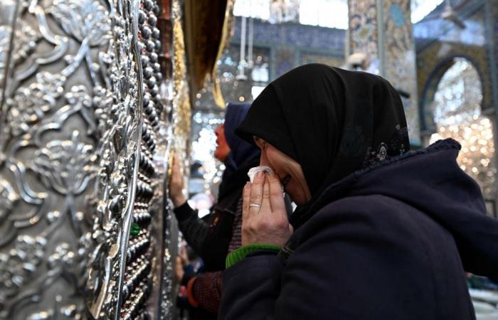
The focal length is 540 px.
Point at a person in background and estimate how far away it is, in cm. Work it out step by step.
Pixel: (220, 214)
Endpoints: (195, 316), (237, 103)
Apparent size = √((237 - 195)² + (316 - 103)²) = 217 px
Physical size ≈ 68.3 cm
Distance from the camera = focal length × physical size / apparent size = 540 × 68.3 / 217 = 170.0 cm
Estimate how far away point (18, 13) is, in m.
0.750
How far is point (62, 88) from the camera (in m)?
0.755
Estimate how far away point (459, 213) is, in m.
0.989
